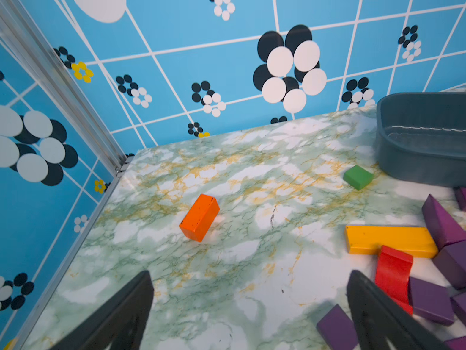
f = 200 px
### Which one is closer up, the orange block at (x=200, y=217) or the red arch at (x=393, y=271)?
The nearer one is the red arch.

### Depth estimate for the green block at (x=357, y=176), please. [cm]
Around 31.3 cm.

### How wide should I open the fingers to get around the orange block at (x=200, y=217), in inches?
roughly 1.5 in

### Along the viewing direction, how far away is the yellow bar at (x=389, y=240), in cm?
Looks like 23.9 cm.

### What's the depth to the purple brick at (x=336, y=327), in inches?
Somewhere near 7.5 in.

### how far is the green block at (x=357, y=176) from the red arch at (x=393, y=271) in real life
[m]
Approximately 0.136 m.

